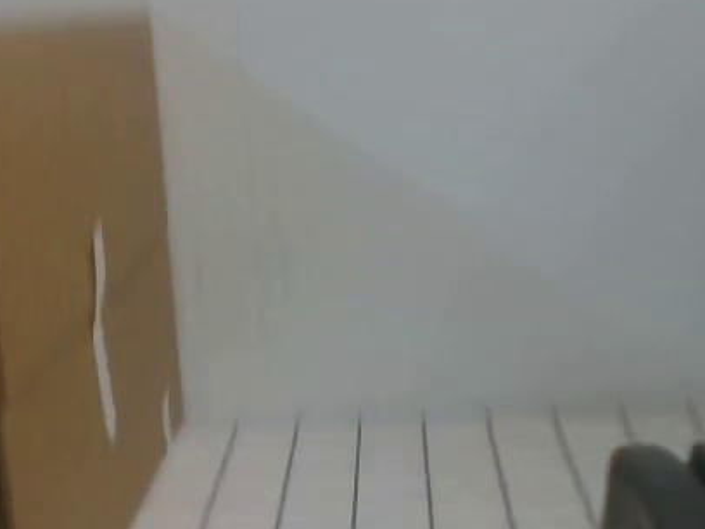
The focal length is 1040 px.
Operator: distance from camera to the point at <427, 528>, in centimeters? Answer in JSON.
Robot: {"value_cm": 58.6}
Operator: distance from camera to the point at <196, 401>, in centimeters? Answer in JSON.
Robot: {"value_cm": 74.3}
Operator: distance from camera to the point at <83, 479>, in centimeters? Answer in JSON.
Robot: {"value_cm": 53.3}
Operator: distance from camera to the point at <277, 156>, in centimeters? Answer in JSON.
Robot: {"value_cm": 68.9}
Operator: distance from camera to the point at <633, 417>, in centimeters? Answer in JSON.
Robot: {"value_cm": 71.2}
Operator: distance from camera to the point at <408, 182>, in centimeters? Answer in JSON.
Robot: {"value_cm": 68.8}
